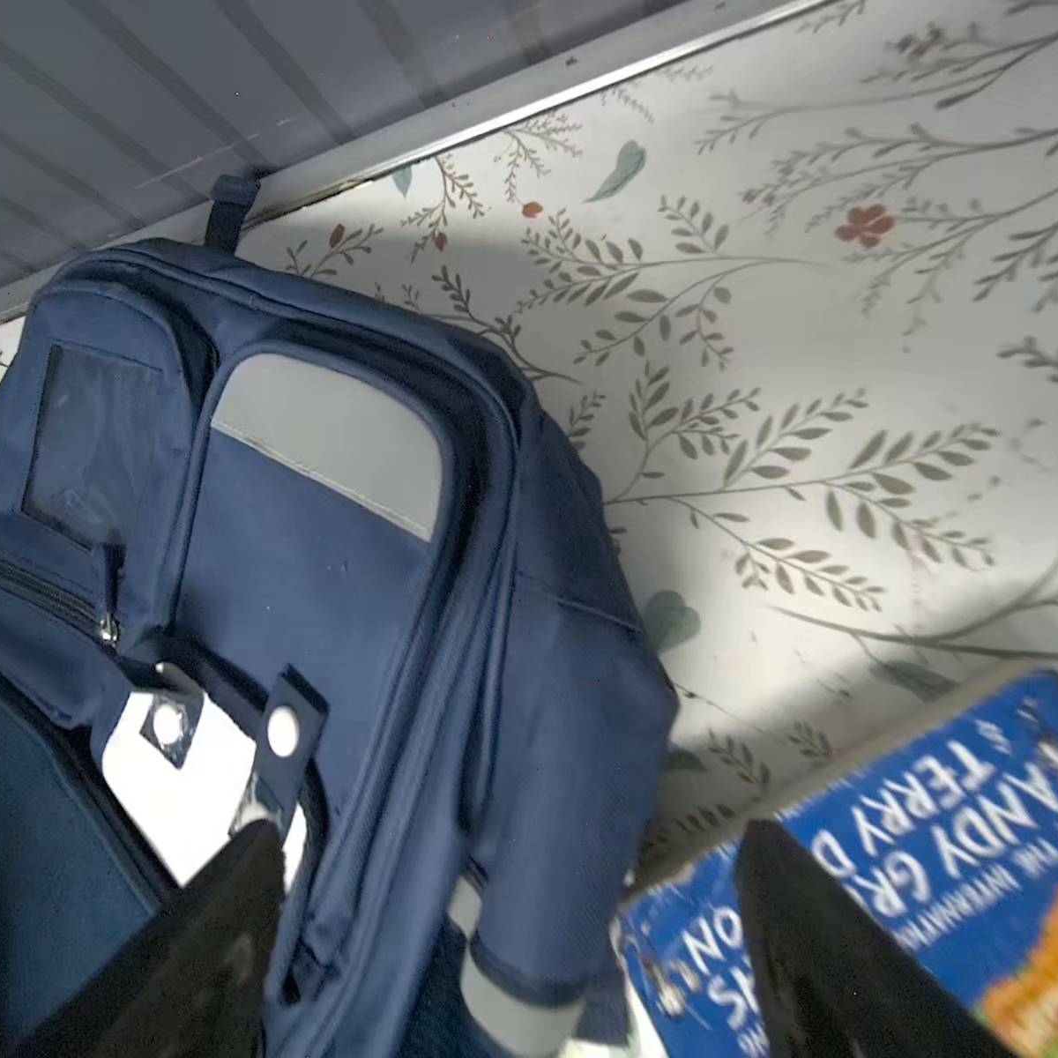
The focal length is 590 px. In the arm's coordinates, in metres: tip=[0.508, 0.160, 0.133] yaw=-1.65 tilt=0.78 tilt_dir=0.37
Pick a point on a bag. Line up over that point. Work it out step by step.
Bag: pixel (276, 538)
Spot straight below the gripper: (602, 785)
Gap right in the picture: about -0.113 m
Gap up in the picture: about 0.066 m
Picture right, in the arm's axes = (cos(yaw), sin(yaw)) = (cos(-1.65), sin(-1.65)) = (-0.079, -0.997)
Picture up, in the arm's axes = (-sin(yaw), cos(yaw)) = (0.997, -0.079)
Move = gap right * picture right + gap up * picture up = -0.113 * (-0.079, -0.997) + 0.066 * (0.997, -0.079) = (0.075, 0.107) m
Goal = tip + move = (0.508, 0.160) + (0.075, 0.107) = (0.583, 0.267) m
Length of the move = sqrt(0.075^2 + 0.107^2) = 0.131 m
Already lined up (within 0.02 m)? 0.131 >= 0.02, so no
